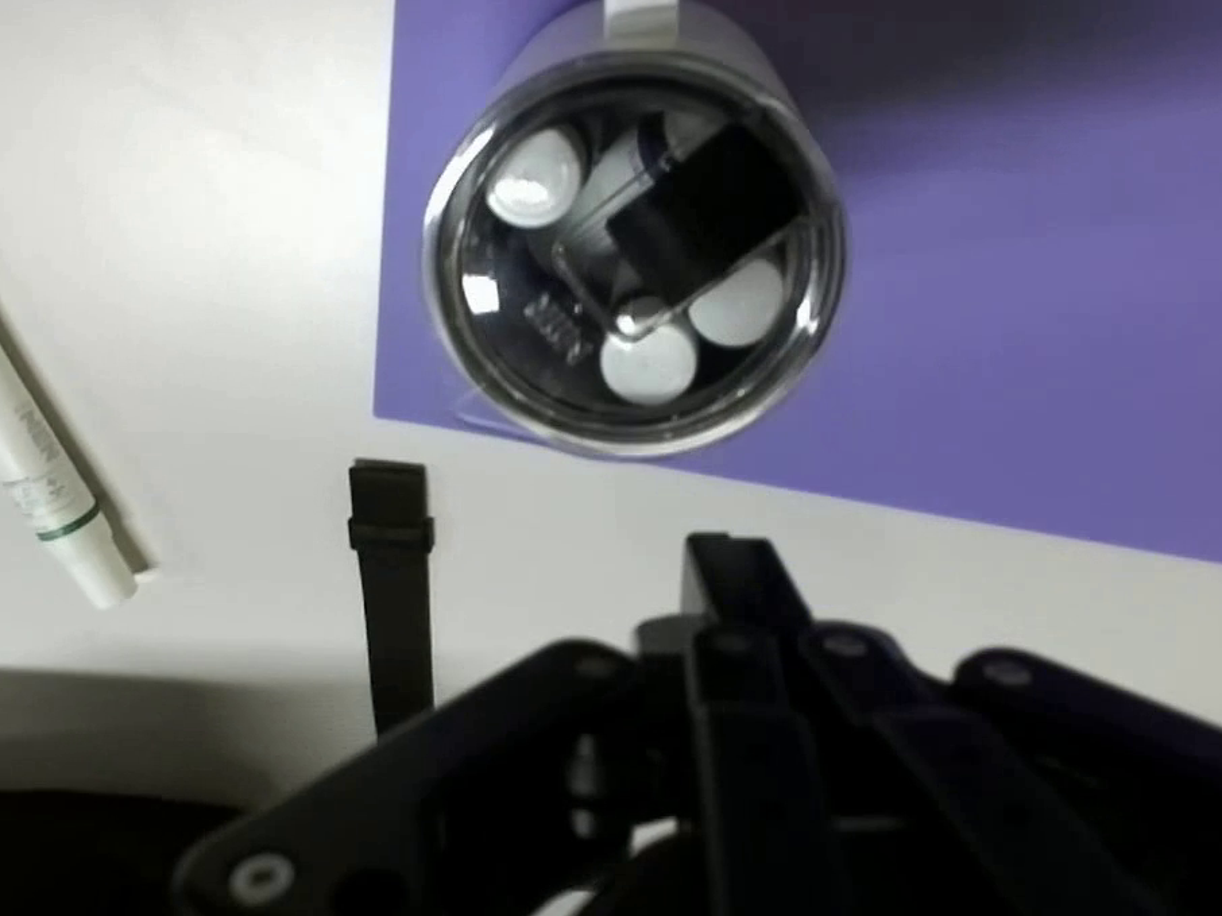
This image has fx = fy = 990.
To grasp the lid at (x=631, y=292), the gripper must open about 8 cm.
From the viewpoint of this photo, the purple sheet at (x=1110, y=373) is 31 cm away.
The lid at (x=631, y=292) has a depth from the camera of 20 cm.
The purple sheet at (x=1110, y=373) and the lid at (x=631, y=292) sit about 19 cm from each other.
